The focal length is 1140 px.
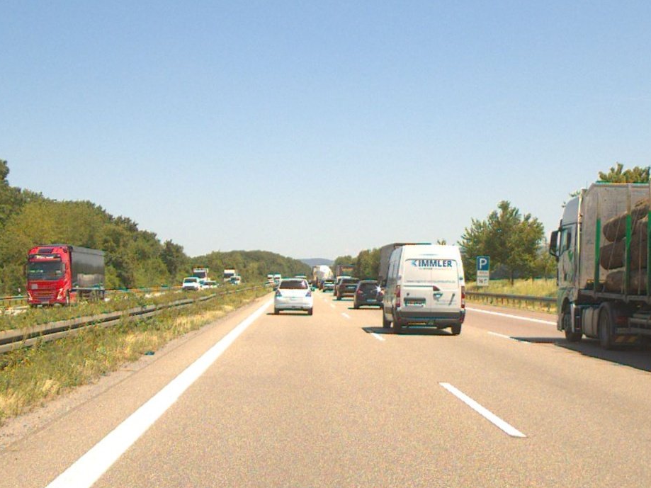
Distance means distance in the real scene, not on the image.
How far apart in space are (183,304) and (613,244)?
17.9m

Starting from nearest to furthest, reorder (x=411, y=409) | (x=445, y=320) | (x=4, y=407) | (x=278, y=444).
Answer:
(x=278, y=444) < (x=4, y=407) < (x=411, y=409) < (x=445, y=320)

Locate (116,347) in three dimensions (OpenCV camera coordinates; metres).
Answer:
(-4.18, 1.97, 22.80)

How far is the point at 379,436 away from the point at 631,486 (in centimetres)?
322

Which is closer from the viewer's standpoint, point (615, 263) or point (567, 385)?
point (567, 385)

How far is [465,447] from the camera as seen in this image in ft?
34.3

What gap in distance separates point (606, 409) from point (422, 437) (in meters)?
3.84

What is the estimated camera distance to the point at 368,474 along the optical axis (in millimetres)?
9102

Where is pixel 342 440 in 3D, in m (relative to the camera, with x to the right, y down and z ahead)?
(0.16, 1.80, 10.93)

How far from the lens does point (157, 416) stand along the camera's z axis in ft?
41.3

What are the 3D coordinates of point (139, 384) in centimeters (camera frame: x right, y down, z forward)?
(-269, 194, 1650)

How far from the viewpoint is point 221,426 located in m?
12.0

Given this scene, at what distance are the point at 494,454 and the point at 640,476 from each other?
1488 mm

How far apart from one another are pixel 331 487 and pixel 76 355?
11.8 metres

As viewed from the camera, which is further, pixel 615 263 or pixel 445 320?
pixel 445 320

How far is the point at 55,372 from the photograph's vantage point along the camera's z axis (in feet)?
54.6

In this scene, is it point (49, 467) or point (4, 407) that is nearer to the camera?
point (49, 467)

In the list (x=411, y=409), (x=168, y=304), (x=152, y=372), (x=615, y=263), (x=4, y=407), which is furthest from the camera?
(x=168, y=304)

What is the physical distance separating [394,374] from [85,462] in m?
9.74

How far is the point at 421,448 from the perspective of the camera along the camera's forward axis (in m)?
10.5

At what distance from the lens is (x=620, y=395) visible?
15.8 metres

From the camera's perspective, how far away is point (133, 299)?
1194 inches

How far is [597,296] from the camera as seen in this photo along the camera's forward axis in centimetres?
2894
